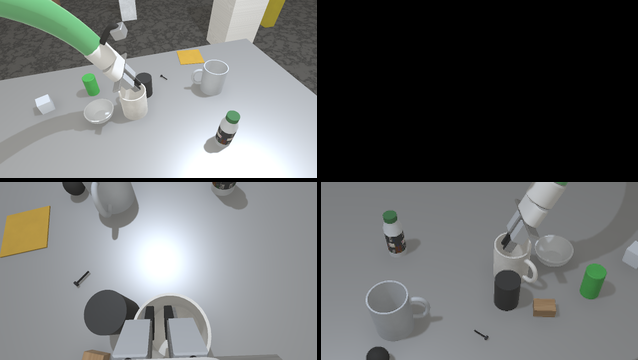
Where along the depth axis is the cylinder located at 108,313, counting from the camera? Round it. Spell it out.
twenty centimetres

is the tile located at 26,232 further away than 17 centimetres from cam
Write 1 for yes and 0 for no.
1

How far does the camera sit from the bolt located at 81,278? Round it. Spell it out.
twenty-nine centimetres

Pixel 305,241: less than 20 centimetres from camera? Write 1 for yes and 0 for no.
0

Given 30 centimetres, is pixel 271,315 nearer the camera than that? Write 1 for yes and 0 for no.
1

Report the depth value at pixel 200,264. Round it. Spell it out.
twenty-eight centimetres

